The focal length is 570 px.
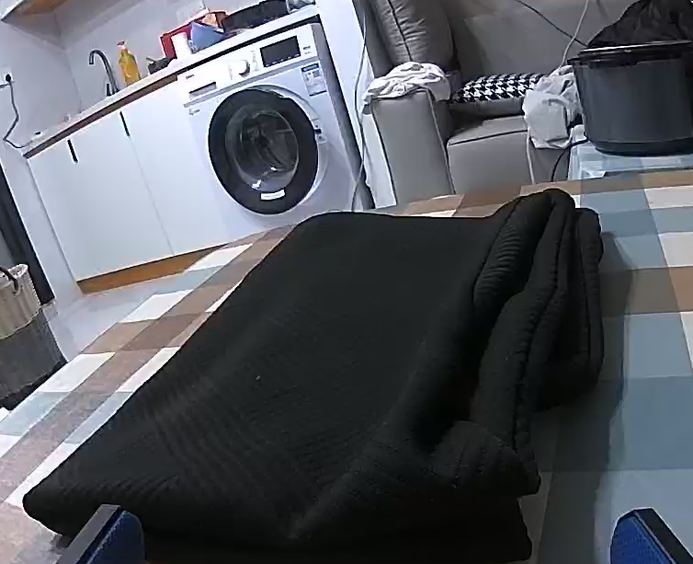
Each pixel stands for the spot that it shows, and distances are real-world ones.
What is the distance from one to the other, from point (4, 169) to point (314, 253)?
345.4 cm

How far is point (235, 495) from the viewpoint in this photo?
19.7cm

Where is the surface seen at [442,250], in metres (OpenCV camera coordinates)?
(0.069, -0.023, 0.405)

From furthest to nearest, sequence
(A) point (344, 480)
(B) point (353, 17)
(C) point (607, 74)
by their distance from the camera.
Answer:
(B) point (353, 17)
(C) point (607, 74)
(A) point (344, 480)

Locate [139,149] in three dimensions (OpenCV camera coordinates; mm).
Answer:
(-1112, -734, 2845)

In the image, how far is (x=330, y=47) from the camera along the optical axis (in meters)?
2.29

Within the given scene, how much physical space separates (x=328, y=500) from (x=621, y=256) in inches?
11.96

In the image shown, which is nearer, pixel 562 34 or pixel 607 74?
pixel 607 74

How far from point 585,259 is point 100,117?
3.14 meters

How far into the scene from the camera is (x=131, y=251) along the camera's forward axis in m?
3.13

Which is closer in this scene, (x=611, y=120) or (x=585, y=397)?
(x=585, y=397)

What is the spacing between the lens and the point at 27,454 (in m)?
0.37

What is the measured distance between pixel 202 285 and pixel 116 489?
420 mm

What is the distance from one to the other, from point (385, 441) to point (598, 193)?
0.46m

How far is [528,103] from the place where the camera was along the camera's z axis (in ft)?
5.38

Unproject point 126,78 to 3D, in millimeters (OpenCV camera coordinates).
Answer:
(-1331, -1263, 3092)

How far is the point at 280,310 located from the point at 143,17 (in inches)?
131.95

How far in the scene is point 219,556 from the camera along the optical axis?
0.655 feet

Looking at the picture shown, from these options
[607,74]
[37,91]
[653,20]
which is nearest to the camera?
[607,74]

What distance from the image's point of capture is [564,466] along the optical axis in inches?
8.21

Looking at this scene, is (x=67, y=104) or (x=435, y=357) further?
(x=67, y=104)

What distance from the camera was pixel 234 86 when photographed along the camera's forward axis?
8.008 ft

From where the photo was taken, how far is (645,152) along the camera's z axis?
1017 mm
